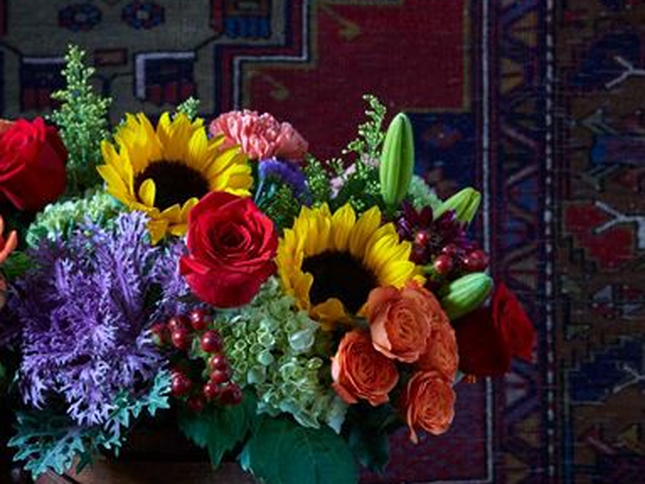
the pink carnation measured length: 0.07 m
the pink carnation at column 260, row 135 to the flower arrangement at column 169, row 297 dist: 0.18 m
